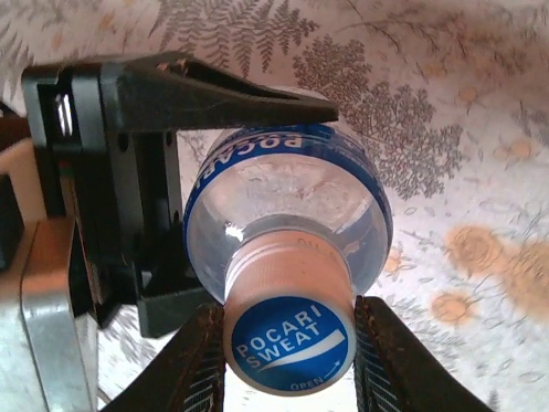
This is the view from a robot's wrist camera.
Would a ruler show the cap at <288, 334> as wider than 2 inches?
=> No.
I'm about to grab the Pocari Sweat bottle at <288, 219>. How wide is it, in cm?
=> Approximately 5.9 centimeters.
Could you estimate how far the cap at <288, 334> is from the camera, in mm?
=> Approximately 91 millimeters.
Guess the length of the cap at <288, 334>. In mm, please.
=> Approximately 37 millimeters.
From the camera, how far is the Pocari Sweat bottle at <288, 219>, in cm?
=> Approximately 11.4 centimeters.
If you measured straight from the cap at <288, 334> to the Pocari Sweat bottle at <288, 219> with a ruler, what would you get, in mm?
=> Approximately 32 millimeters.
